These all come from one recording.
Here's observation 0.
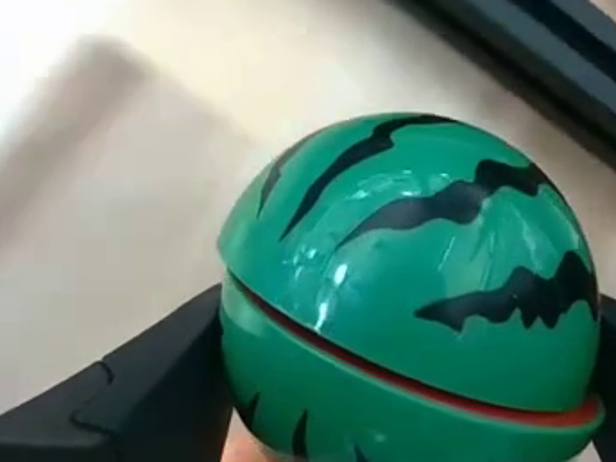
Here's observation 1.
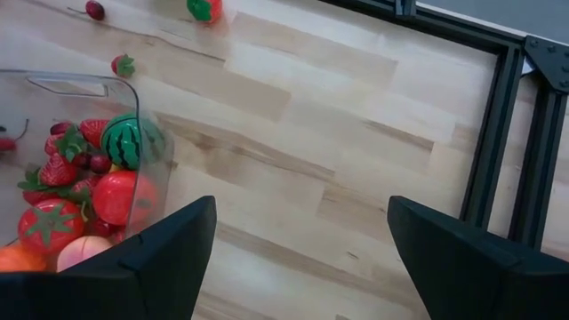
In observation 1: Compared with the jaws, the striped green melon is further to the left in the image.
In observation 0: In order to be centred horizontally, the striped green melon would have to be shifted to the left.
